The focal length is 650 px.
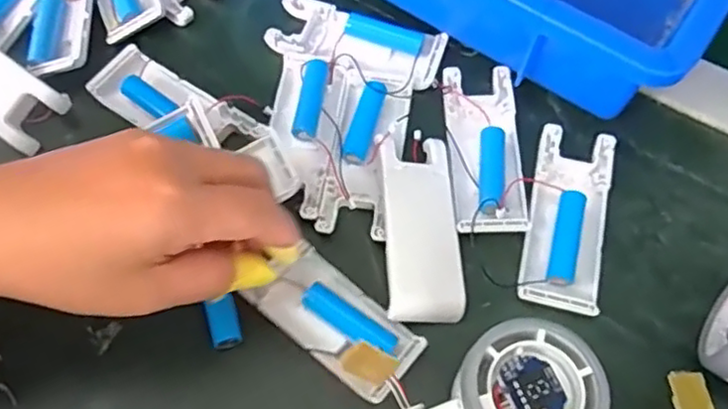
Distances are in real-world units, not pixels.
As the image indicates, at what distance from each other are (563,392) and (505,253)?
0.090 metres

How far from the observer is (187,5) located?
0.412 metres

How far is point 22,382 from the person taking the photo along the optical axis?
0.318 m

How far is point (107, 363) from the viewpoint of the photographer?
32.2 cm

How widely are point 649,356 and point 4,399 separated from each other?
316 mm

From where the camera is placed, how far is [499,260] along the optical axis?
0.339 m

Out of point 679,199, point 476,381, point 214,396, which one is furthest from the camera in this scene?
point 679,199

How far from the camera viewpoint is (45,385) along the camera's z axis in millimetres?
317

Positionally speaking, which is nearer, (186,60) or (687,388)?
(687,388)

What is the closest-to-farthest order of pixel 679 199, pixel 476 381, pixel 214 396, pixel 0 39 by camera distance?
pixel 476 381, pixel 214 396, pixel 679 199, pixel 0 39

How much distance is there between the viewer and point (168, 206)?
24.0 cm

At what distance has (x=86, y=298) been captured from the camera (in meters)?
0.252

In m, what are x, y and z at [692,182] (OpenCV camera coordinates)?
(0.184, -0.013, 0.363)

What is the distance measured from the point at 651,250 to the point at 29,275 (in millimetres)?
298

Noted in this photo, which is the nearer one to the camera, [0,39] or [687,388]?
[687,388]

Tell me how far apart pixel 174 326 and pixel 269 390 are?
5.9 centimetres

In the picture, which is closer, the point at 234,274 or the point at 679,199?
the point at 234,274

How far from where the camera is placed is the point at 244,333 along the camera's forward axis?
32.5 cm

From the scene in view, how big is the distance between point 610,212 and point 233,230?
209 millimetres

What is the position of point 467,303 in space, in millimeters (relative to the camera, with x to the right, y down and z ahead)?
(53, 50, 331)

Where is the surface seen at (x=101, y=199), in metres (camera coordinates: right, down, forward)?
(-0.096, -0.002, 0.238)

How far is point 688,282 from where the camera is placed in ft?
1.109

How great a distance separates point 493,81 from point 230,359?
21.5 centimetres
